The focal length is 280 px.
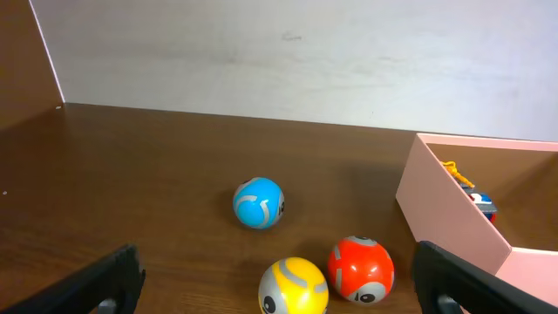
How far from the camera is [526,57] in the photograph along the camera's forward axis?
1.731ft

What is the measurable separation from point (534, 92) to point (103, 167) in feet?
2.65

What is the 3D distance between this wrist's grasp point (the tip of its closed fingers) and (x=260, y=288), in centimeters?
16.3

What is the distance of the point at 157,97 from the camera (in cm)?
64.8

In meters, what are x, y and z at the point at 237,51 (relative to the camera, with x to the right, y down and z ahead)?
(-0.086, -0.218, 0.581)

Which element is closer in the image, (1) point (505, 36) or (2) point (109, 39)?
(1) point (505, 36)

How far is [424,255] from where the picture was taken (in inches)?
3.47

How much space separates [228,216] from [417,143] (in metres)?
0.26

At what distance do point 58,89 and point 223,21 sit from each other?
0.44m

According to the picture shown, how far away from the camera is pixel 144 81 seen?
2.076 ft

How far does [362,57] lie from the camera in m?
0.56

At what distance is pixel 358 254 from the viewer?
251mm

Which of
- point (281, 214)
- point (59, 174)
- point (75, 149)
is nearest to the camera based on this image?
point (281, 214)

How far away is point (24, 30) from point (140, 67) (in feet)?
0.75

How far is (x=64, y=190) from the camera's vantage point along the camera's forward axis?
1.289 ft

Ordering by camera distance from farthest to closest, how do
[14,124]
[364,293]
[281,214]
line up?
[14,124] → [281,214] → [364,293]

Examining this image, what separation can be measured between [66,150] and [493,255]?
1.988 ft

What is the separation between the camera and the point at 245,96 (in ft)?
2.05

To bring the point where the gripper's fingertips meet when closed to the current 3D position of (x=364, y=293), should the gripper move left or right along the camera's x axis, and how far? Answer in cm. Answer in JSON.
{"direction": "right", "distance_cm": 7.5}

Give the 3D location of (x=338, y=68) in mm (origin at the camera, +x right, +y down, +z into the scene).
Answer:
(120, -182, 576)

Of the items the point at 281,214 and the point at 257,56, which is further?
the point at 257,56

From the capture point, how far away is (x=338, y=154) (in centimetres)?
51.5

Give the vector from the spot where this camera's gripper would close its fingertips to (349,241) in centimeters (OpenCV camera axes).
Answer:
(6.7, 4.5, 17.2)

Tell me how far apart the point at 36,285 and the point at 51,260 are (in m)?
0.03

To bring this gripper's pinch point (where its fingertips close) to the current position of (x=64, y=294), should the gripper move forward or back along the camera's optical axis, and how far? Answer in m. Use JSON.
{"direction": "back", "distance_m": 0.033}

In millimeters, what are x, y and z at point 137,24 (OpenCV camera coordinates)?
(-292, -273, 577)

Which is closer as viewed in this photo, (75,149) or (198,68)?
(75,149)
